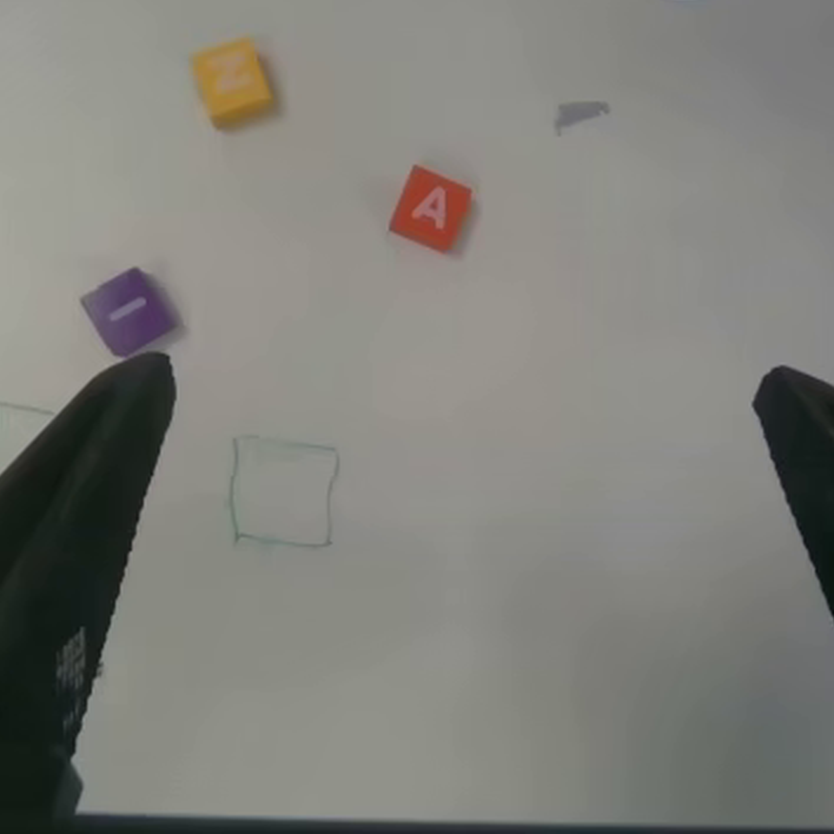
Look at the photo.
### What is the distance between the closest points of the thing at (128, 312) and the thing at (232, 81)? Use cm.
7.7 cm

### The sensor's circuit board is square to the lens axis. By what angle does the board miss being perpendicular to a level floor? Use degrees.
84°

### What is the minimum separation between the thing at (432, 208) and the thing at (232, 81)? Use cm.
7.0 cm

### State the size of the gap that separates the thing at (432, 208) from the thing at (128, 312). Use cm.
10.8 cm

